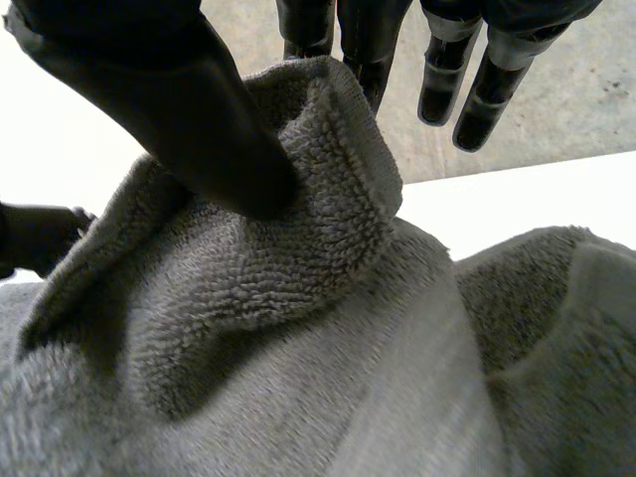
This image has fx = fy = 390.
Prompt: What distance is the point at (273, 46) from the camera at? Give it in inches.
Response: Around 26.3in.

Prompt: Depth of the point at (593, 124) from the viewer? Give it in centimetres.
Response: Around 46.2cm.

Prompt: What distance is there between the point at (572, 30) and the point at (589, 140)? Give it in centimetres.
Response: Around 12.8cm.

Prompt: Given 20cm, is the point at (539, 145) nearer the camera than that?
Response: No.

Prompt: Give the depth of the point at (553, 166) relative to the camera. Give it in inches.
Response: Around 18.7in.

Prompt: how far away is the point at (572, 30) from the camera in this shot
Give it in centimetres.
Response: Around 44.2cm.

